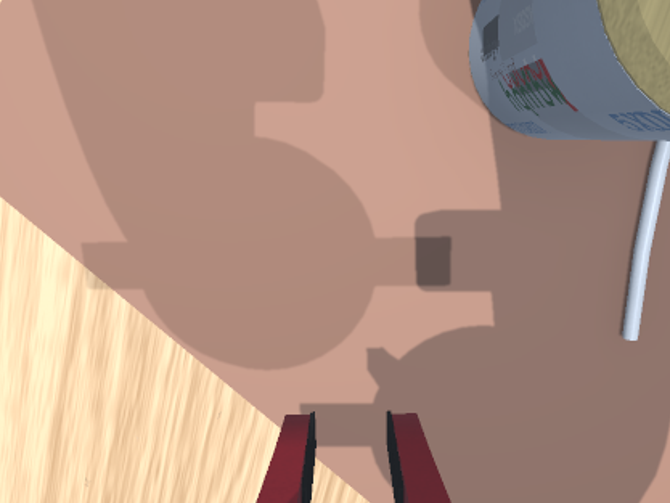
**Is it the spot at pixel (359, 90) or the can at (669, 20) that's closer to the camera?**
It's the can at (669, 20).

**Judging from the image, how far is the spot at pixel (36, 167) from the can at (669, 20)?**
Estimated: 220 mm.

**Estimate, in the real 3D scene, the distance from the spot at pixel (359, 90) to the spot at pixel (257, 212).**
~62 mm

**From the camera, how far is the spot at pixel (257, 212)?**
Estimated at 227 mm.

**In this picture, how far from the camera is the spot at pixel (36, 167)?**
Its depth is about 228 mm.

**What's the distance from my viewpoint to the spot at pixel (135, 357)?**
Depth: 242 mm.

